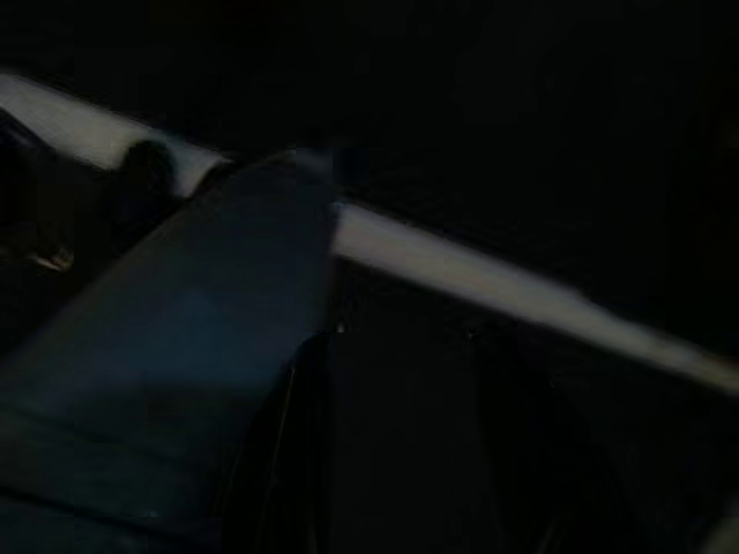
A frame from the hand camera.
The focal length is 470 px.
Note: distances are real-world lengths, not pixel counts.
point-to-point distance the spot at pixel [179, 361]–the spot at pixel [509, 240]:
550 mm
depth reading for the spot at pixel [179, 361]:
101 mm
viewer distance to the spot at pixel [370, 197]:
589 mm
